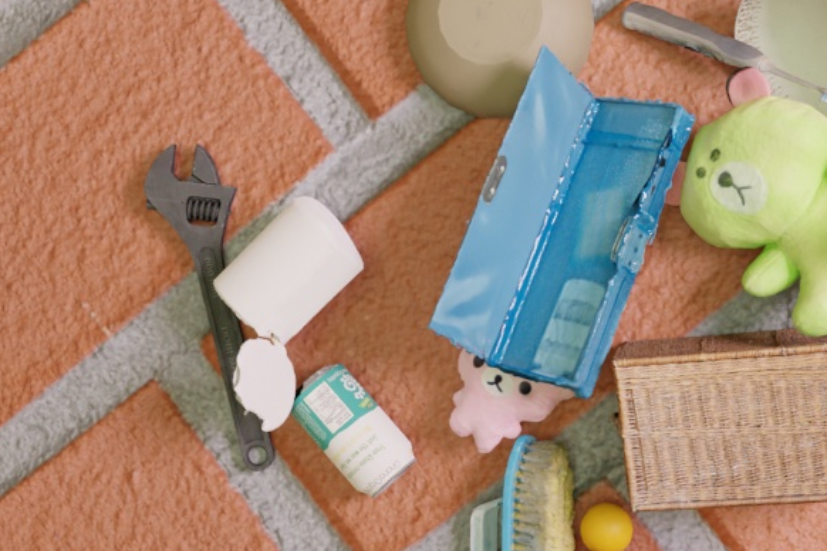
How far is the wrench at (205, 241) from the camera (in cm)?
105.3
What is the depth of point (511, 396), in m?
0.980
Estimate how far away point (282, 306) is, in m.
0.952
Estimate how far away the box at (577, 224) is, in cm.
94.5
